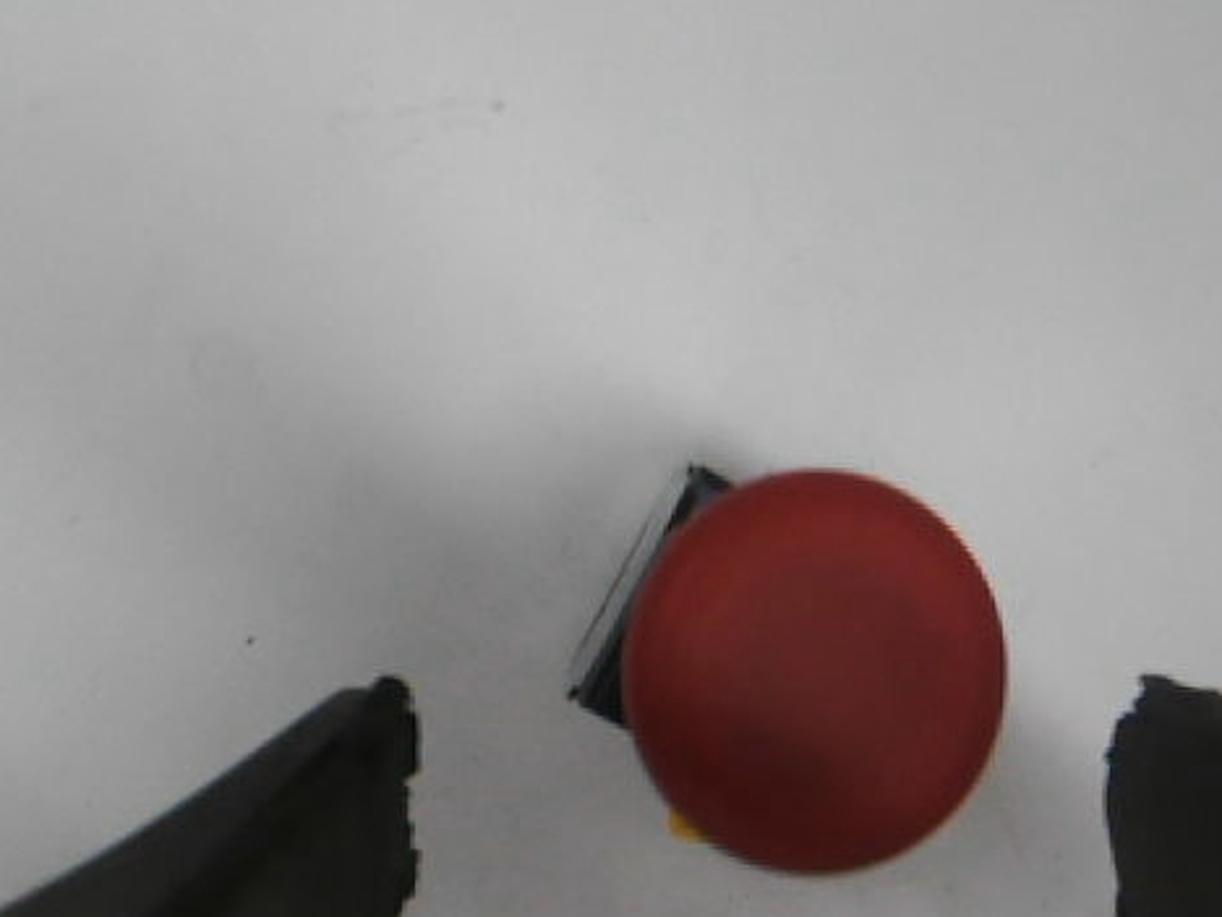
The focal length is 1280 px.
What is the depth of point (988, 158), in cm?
21.0
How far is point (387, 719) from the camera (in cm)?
11.7
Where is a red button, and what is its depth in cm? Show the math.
Position in the image: (813, 641)
Endpoints: (814, 471), (814, 871)
Size in pixels = 871 - 471 = 400 px
True size ~ 3.9 cm
Depth = focal length * true size / size in pixels = 1280 * 3.9 / 400 = 12.5 cm
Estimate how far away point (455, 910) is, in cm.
19.1
